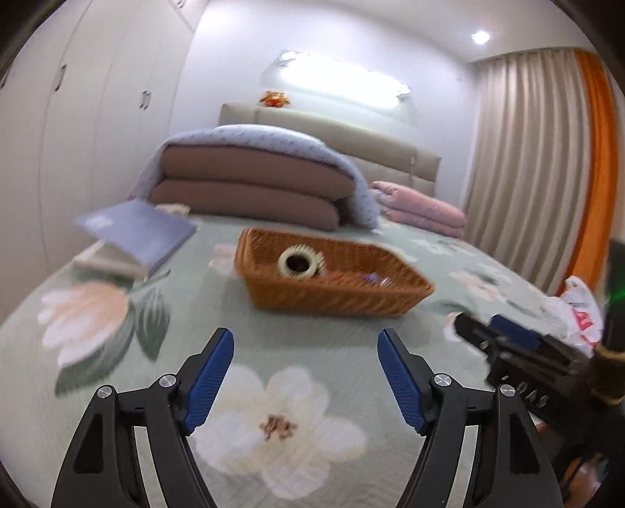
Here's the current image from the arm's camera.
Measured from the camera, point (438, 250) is 36.5 inches away.
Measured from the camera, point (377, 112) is 68.8 inches away.
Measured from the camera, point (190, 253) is 16.7 inches away.
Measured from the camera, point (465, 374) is 9.8 inches away.
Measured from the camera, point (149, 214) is 17.3 inches away.
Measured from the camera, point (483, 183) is 68.7 inches away.
